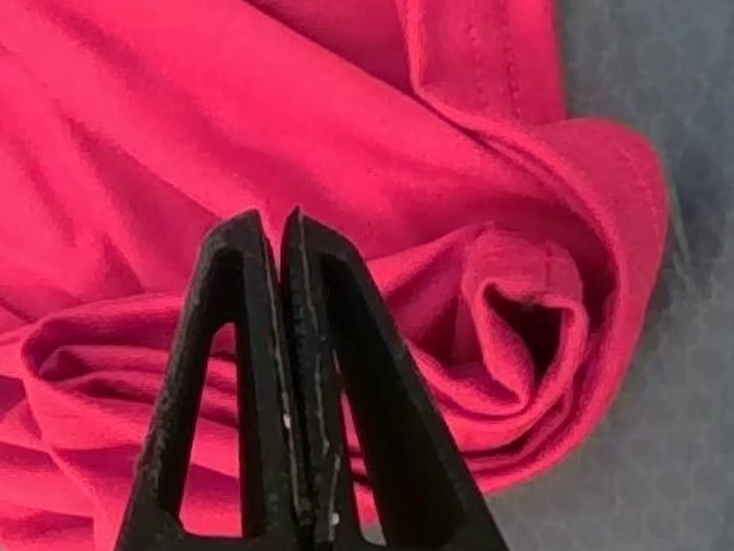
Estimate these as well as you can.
Does the surface at column 343, row 20 sit beyond the 3.9in mark from the camera? True or false? True.
Tell me if the surface at column 628, row 421 is beyond 4in from the camera. True or false? True.
Estimate the distance between the camera and the surface at column 288, row 144. Answer in inches. Round it. About 8in.
If I'm looking through this camera, how far away is the surface at column 154, row 269, in inches? Round it. Roughly 9in.
Range to the surface at column 713, row 185, in inches? Round it. The surface at column 713, row 185 sits about 8in away.
Distance of the surface at column 503, row 94 from the lens, in inches? Round it. That's 8in.
Say the depth of the surface at column 387, row 254. Answer in inches. Round it. About 8in from the camera.
